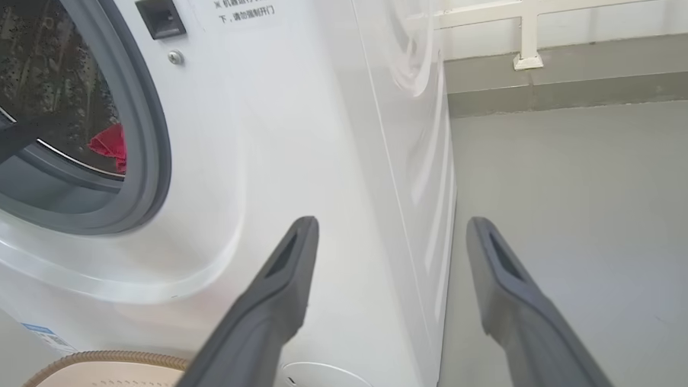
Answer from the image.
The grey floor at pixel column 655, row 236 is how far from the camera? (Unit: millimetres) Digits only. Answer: 505
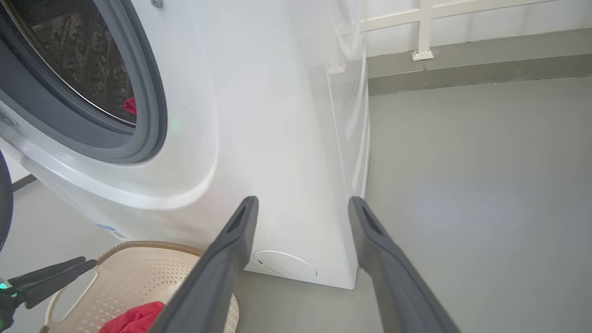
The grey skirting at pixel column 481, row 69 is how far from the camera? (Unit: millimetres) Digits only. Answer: 672
